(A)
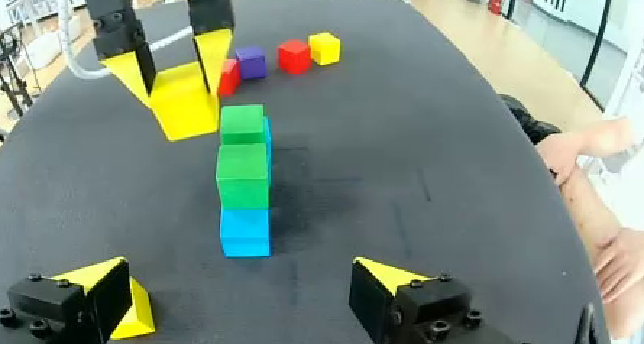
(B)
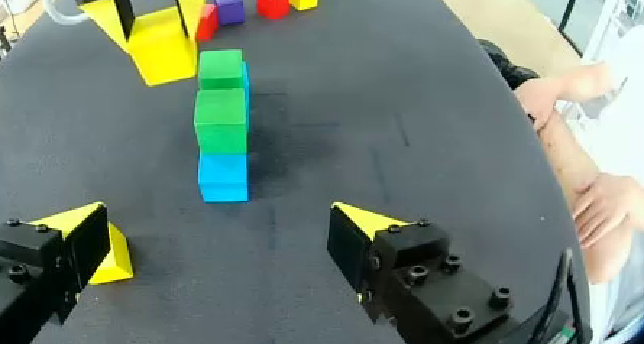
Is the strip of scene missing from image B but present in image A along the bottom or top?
top

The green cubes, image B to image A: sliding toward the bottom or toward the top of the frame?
toward the bottom

